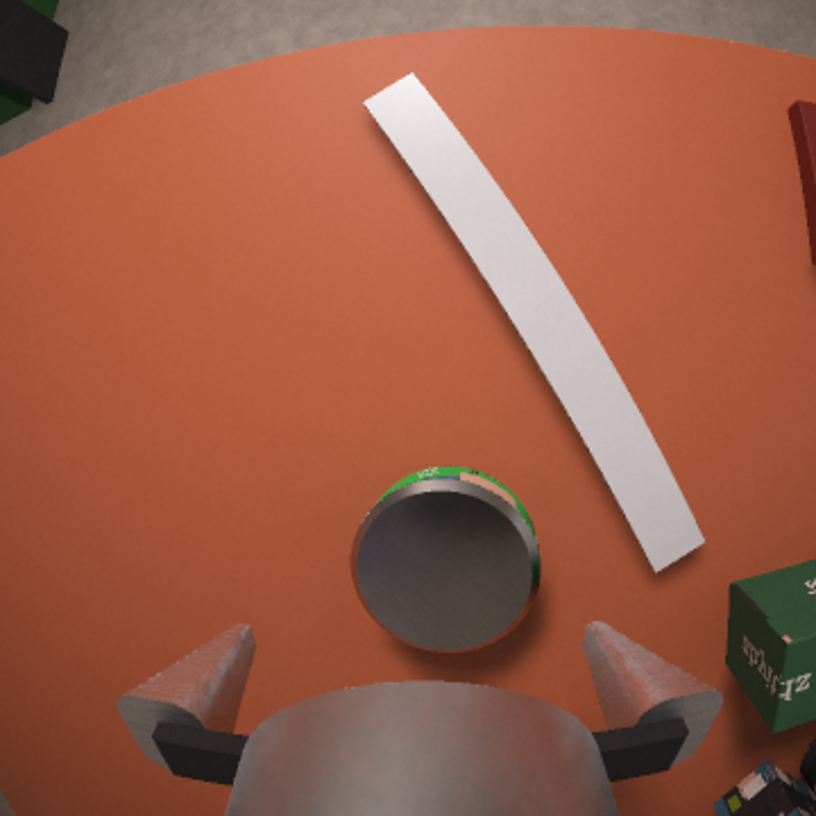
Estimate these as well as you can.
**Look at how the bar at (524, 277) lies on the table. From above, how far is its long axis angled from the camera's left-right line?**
58 deg

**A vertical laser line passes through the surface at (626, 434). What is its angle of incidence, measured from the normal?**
0 deg

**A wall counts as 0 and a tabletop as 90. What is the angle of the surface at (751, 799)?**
0 deg

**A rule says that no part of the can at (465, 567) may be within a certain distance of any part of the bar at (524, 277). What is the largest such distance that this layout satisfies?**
4 cm

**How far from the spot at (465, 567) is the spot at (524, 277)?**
13 cm

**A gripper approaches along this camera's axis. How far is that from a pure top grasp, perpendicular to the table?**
11 deg

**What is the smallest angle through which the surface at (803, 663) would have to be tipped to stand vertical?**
90 deg

